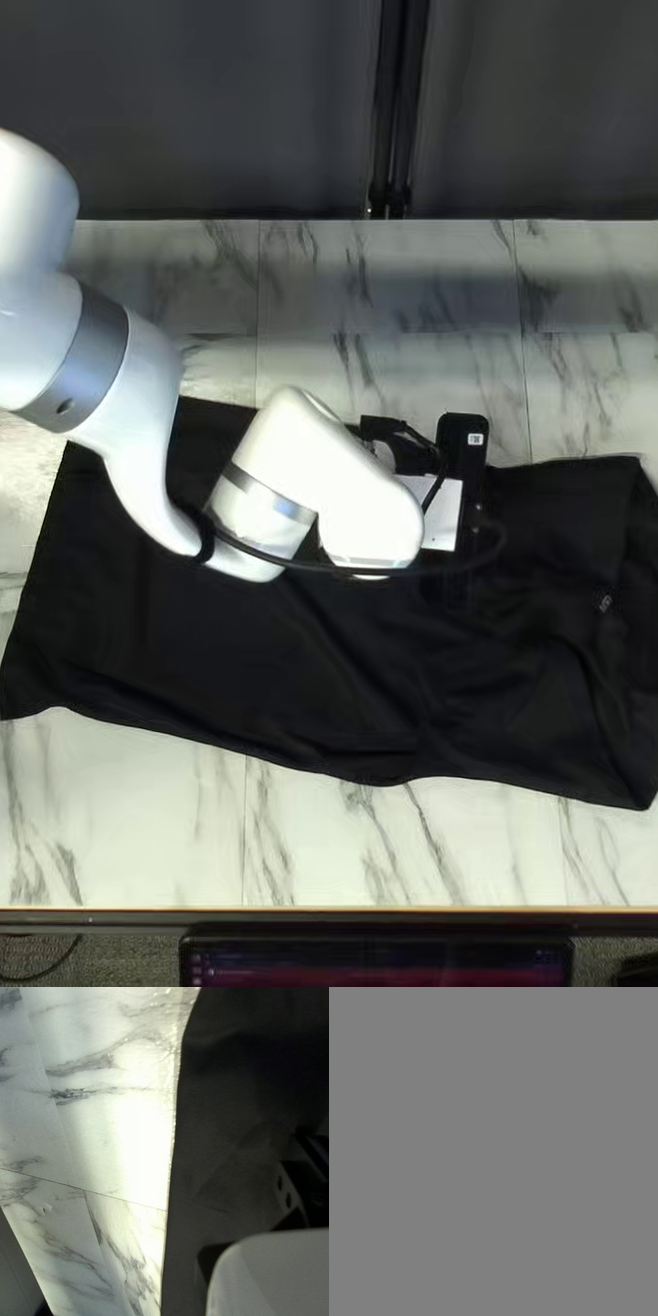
What distance is the dark cloth at x=243, y=1108 from the camera at? (Unit: inches) Leave out the unit.

7.8

closer one? pixel x=138, y=1240 / pixel x=326, y=1198

pixel x=326, y=1198

Between pixel x=31, y=1143 and pixel x=17, y=1155, what's the distance? (Unit: inches) Leave out the unit.

1.4

How far off is pixel x=260, y=1053 from whoever took this picture? (Unit: inches) Leave out the unit.

7.1

Pixel x=17, y=1155 or pixel x=190, y=1233: which one is farther away from the camera?

pixel x=17, y=1155

farther from camera: pixel x=96, y=1124 than pixel x=31, y=1143? Reply YES or NO.

NO

From pixel x=96, y=1124, how far is the dark cloth at x=243, y=1108? (Unit: inches) Leave out the unit.

4.9

I need the actual distance from pixel x=326, y=1198 to pixel x=260, y=1053, not the on-screen one. (Unit: inches) Leave out the unit.

3.7

